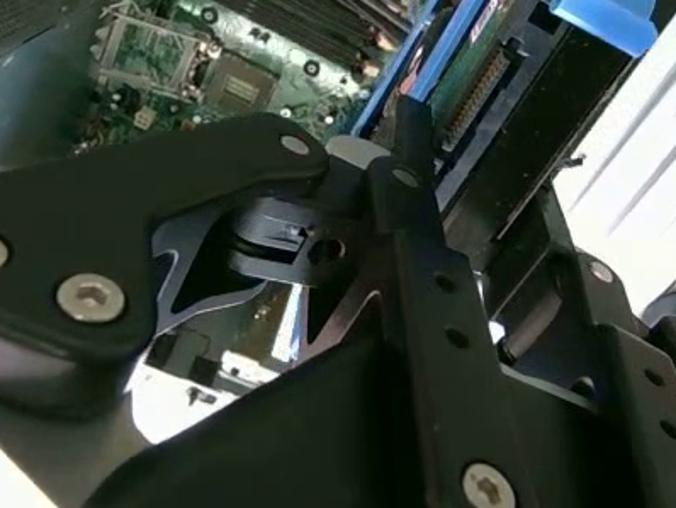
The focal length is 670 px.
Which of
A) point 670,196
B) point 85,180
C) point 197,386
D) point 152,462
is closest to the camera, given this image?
point 152,462

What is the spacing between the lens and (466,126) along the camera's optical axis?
0.135 m

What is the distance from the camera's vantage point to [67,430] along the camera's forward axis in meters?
0.071

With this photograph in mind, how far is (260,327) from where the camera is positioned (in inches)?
19.37

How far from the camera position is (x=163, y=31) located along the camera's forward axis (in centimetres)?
43.9

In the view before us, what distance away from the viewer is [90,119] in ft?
1.645

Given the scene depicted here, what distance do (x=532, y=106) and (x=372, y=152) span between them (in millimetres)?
32

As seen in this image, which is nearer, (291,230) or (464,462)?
(464,462)

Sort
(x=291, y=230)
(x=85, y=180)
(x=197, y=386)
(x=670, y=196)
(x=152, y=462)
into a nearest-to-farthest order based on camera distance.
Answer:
(x=152, y=462)
(x=85, y=180)
(x=291, y=230)
(x=197, y=386)
(x=670, y=196)

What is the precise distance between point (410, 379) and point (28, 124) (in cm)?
39.5

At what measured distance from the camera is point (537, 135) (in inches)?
4.96

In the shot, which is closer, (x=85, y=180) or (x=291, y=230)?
(x=85, y=180)

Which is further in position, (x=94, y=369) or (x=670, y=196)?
(x=670, y=196)

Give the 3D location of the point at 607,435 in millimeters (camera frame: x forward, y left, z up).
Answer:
(84, -35, -23)

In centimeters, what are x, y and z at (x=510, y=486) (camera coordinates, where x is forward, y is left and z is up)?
(6.6, -1.7, -2.3)

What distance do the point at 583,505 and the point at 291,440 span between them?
0.034m

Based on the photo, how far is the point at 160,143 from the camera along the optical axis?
9.7cm

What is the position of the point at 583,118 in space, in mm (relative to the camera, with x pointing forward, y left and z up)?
(123, -47, 26)

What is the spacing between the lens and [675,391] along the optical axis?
8.8 cm

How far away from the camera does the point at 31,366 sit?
0.067 metres

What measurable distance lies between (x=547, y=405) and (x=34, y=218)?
0.066 meters

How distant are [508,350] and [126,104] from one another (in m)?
0.424
